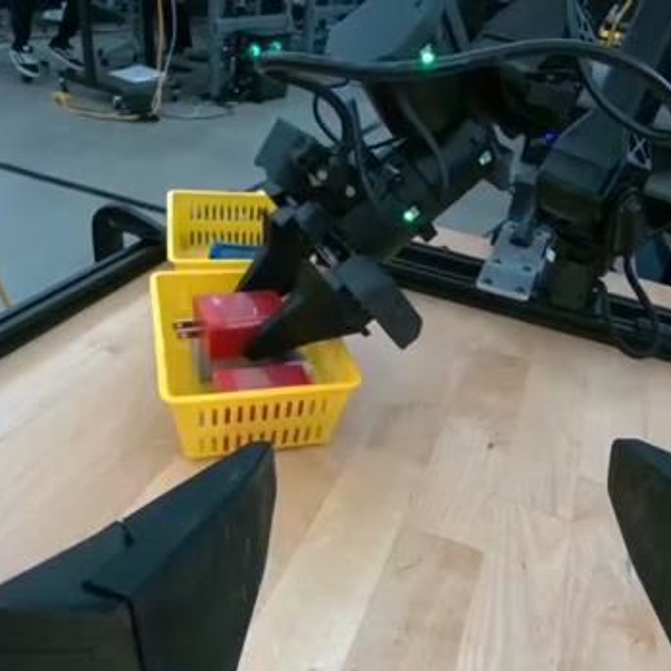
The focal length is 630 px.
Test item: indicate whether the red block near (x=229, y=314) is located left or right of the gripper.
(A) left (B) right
(A) left
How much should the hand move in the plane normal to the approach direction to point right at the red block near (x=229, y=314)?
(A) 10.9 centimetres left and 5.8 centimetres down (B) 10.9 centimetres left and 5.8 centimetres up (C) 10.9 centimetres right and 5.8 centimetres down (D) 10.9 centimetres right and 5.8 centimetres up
(A) 10.9 centimetres left and 5.8 centimetres down
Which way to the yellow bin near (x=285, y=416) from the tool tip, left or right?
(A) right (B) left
(B) left
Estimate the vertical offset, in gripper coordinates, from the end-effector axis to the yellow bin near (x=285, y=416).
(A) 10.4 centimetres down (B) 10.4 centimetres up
(A) 10.4 centimetres down
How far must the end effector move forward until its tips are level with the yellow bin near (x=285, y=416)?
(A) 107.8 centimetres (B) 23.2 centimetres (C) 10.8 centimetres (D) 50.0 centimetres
(B) 23.2 centimetres
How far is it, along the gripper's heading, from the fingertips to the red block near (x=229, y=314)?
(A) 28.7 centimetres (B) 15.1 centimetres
(A) 28.7 centimetres
